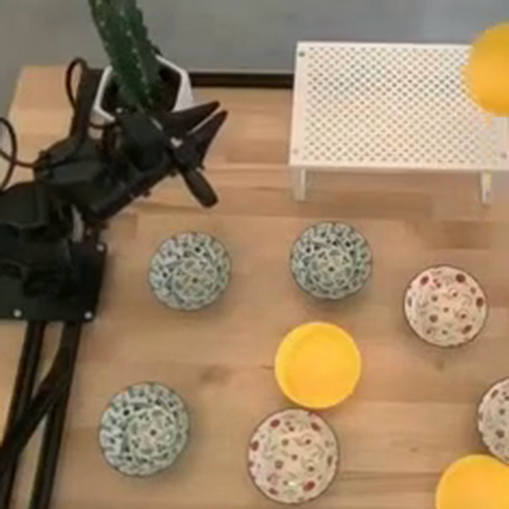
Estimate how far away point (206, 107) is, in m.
0.882
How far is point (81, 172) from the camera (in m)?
0.749
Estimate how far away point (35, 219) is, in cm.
80.7
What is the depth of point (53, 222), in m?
0.800
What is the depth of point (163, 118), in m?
0.867
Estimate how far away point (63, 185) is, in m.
0.756
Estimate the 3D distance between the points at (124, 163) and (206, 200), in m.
0.108
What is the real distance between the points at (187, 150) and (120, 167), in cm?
8.2
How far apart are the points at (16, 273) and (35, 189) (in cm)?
15.6
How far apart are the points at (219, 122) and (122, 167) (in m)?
0.133
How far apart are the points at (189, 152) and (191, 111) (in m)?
0.062
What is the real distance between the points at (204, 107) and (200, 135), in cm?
4.2
